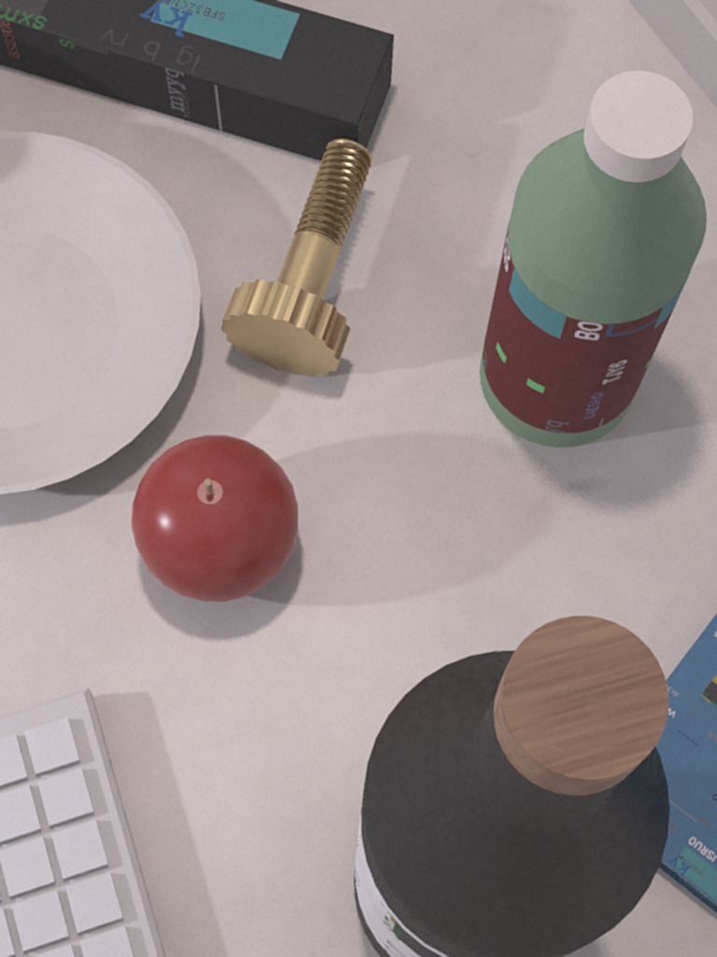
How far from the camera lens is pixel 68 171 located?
64.9 cm

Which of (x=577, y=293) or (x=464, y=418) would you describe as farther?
(x=464, y=418)

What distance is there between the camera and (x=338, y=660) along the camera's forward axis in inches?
23.51

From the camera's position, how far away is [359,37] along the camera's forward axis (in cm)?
65.0

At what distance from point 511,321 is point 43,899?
0.845 ft

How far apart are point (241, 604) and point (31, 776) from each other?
0.327 feet

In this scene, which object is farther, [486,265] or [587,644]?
[486,265]

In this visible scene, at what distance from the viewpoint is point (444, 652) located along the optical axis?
599 mm

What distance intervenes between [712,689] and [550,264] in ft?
0.580

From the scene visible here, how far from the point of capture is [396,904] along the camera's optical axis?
399 mm

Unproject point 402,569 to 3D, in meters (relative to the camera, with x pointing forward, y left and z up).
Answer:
(0.610, -0.017, -0.035)

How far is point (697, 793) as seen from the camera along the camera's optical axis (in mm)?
570

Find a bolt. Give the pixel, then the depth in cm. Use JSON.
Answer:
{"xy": [294, 303], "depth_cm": 59.6}

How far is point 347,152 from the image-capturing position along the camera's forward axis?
63.7 centimetres

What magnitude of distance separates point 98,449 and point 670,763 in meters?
0.241

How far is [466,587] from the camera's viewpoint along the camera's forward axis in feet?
1.995

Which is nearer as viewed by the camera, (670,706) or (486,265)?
(670,706)

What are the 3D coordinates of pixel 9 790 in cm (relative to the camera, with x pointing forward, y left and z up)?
(56.5, 12.3, -11.0)
